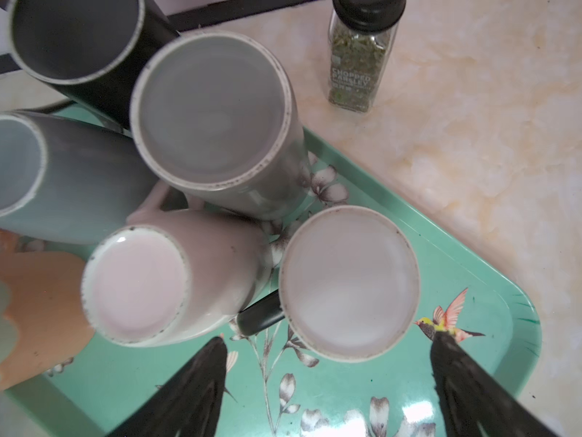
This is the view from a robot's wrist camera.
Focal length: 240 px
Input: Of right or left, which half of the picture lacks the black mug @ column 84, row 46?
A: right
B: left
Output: A
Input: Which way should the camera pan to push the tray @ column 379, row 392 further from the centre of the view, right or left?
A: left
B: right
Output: A
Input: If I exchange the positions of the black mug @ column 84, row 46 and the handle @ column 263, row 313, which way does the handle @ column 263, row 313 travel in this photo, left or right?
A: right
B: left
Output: B
